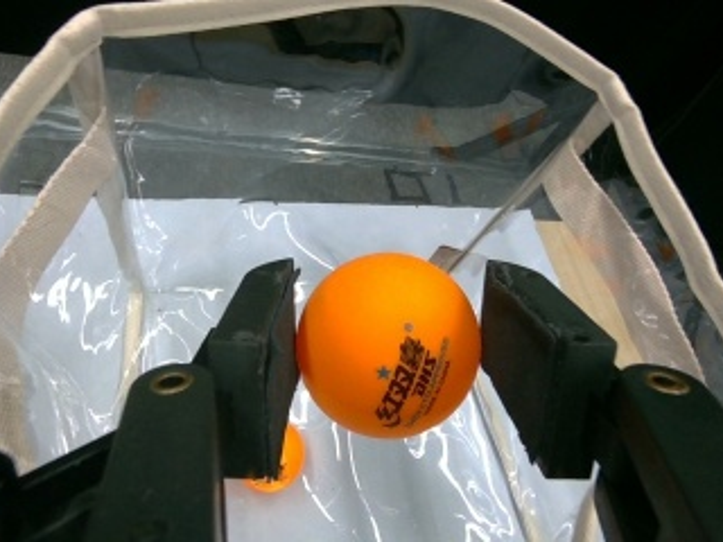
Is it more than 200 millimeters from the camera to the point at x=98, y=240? yes
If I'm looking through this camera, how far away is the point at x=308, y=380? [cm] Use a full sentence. The point at x=308, y=380 is at a depth of 8.7 centimeters.
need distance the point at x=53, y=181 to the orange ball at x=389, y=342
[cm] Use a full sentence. A string stretched from the point at x=53, y=181 to the orange ball at x=389, y=342 would measure 13.5 centimeters.
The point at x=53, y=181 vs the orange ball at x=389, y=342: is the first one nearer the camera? no
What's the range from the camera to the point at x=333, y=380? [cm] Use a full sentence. The range from the camera to the point at x=333, y=380 is 8.0 centimeters.
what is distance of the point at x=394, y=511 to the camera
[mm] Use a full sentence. In this image, the depth of the point at x=394, y=511 is roughly 299 millimeters.
